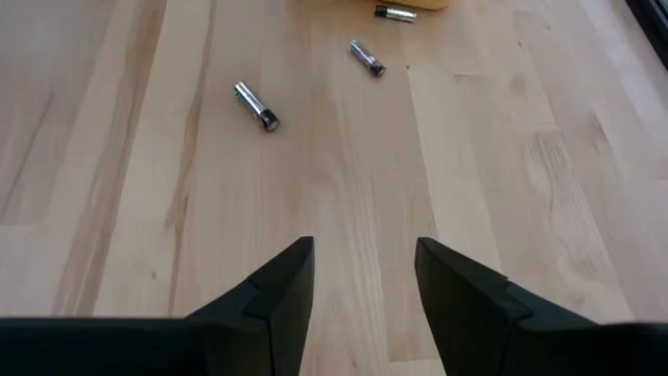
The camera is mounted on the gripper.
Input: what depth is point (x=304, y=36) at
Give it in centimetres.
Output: About 33.4 centimetres
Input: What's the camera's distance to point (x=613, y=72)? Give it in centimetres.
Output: About 36.3 centimetres
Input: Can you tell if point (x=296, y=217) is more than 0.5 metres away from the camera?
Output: No
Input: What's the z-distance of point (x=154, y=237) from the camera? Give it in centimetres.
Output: About 23.6 centimetres
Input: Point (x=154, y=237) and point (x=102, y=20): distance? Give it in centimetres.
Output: About 22.8 centimetres
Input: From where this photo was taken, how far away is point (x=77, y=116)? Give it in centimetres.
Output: About 26.9 centimetres
